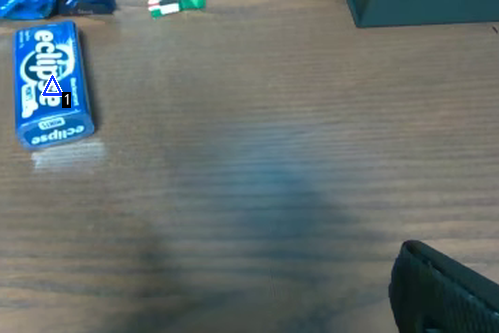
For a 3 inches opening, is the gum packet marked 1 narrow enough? yes
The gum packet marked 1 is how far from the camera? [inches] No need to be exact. 10 inches
